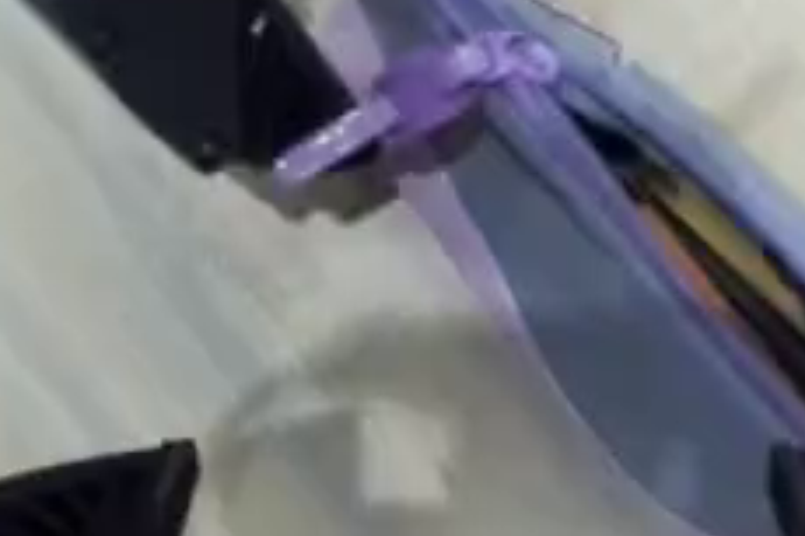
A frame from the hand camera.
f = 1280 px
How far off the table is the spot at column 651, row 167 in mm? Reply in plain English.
The spot at column 651, row 167 is 87 mm above the table.
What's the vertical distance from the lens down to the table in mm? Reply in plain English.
The lens's height over the table is 406 mm.
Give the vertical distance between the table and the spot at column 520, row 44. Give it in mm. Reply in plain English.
The spot at column 520, row 44 is 90 mm above the table.
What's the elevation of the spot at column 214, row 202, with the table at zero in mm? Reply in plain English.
Relative to the table, the height of the spot at column 214, row 202 is 0 mm.
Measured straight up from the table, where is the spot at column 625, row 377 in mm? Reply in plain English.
The spot at column 625, row 377 is 40 mm above the table.
